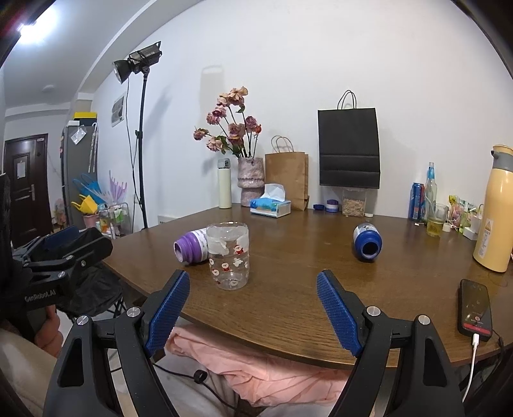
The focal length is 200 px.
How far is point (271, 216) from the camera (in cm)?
74.2
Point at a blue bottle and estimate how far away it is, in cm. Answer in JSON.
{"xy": [367, 241], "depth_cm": 33.8}
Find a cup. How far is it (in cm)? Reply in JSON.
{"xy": [227, 239], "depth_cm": 26.4}
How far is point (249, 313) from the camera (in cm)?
23.6
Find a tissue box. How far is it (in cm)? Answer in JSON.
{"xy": [264, 206], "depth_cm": 75.1}
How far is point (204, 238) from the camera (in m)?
0.368
